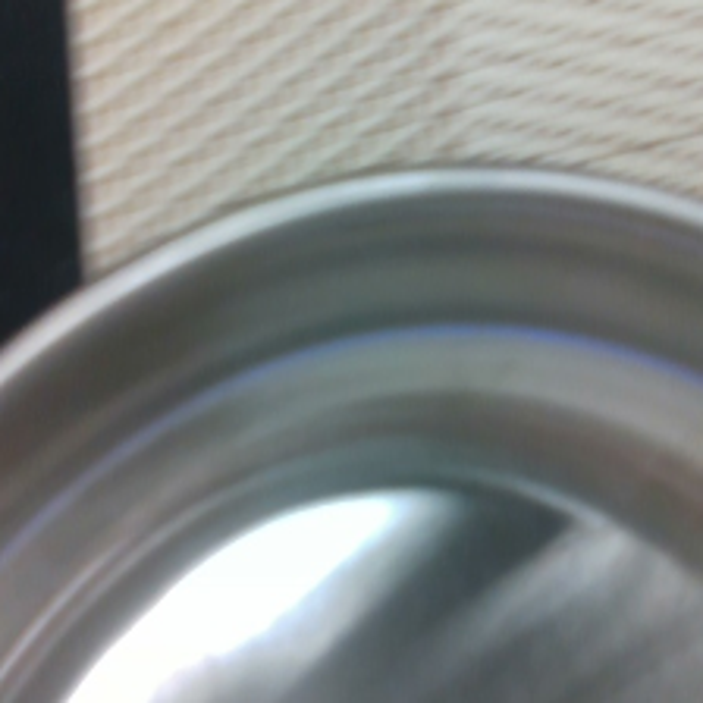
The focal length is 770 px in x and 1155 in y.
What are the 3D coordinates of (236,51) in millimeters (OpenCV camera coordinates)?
(-15, -23, 90)

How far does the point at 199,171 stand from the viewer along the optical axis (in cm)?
8.9

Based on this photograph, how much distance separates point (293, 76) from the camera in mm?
90

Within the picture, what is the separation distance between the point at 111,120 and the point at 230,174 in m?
0.014

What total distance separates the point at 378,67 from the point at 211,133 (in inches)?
0.79

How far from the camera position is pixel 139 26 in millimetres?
90

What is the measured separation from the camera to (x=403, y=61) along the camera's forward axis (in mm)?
90

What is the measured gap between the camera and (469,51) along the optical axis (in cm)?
9.0

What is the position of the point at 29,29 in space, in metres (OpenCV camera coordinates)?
(-0.039, -0.025, 0.091)

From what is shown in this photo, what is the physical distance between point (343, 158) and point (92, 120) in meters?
0.029

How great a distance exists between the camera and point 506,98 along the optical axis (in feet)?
0.294

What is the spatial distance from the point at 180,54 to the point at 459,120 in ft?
0.108

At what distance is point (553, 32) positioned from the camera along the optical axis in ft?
0.295

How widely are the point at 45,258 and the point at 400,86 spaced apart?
0.043 meters

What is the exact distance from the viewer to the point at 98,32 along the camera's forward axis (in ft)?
0.295

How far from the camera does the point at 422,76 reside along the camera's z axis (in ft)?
0.295

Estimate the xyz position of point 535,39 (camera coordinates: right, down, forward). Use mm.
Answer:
(20, -24, 90)
